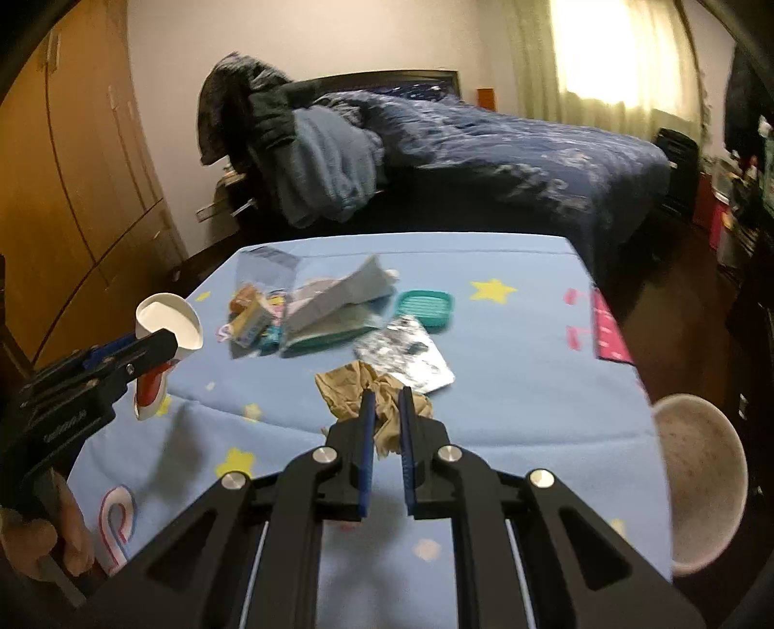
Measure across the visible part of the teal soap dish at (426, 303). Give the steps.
Physical span: about 5.6 cm
Edge pixels: (395, 304), (452, 315)
Span in the image = sqrt((452 - 395)^2 + (315 - 304)^2) = 58 px
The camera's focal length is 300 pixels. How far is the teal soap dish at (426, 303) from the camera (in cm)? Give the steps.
Depth = focal length * physical span / span in the image = 300 * 5.6 / 58 = 29.0 cm
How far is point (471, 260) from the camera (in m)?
0.35
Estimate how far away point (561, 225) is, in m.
0.49
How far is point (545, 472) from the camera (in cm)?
6.6
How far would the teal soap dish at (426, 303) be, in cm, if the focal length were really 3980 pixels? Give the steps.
Depth = focal length * physical span / span in the image = 3980 * 5.6 / 58 = 384.3 cm
